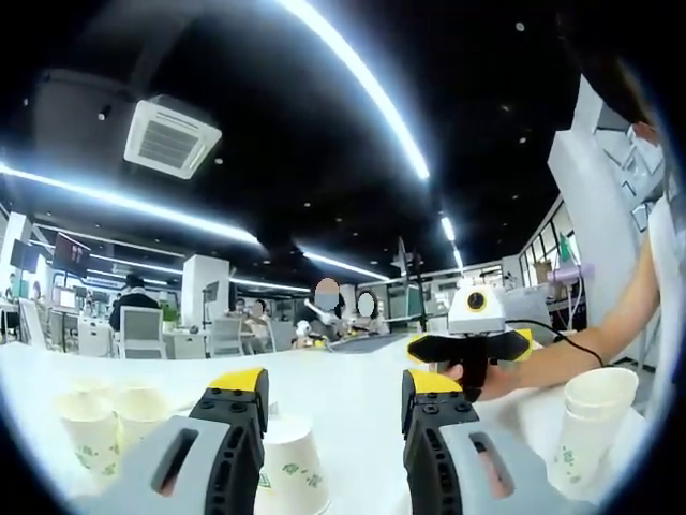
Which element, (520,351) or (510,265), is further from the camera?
(510,265)

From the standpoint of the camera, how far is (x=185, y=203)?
116.77 inches

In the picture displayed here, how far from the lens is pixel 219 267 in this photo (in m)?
5.86

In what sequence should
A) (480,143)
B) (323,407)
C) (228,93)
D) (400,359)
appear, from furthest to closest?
(480,143) → (228,93) → (400,359) → (323,407)

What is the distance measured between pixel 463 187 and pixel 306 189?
2.44 meters

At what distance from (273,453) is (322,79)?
2.26 metres

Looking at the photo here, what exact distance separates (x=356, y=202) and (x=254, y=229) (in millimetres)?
2002

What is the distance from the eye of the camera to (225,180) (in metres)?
2.68

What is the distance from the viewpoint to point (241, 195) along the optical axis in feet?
10.10

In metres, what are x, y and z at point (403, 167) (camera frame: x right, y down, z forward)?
(0.846, -1.338, 2.721)

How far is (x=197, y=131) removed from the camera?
1.53 m

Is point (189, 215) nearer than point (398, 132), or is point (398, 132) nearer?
point (398, 132)

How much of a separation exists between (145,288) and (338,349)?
650.9 centimetres

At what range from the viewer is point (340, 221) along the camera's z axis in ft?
13.30

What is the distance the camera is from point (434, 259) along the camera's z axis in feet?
17.60

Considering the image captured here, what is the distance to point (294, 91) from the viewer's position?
5.210 ft

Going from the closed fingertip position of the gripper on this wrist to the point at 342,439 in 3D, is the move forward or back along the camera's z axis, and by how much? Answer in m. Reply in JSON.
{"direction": "forward", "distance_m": 0.124}

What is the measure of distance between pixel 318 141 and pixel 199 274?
497.4 centimetres

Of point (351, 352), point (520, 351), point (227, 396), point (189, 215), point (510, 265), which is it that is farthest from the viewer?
point (510, 265)

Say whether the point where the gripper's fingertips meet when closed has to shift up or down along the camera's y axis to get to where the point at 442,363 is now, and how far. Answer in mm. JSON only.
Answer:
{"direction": "down", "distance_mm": 57}

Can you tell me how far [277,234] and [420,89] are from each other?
362.1 cm

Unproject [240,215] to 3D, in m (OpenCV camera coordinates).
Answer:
(-1.707, -0.922, 3.571)

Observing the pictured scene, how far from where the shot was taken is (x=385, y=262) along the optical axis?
5.95 meters

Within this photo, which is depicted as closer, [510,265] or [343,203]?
[343,203]

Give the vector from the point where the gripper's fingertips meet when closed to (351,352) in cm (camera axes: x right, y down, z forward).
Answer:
(5.6, 35.2, 91.8)

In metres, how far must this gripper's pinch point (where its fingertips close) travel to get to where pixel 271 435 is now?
0.09

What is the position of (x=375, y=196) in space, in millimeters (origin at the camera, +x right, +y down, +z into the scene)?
(555, -1113, 3369)
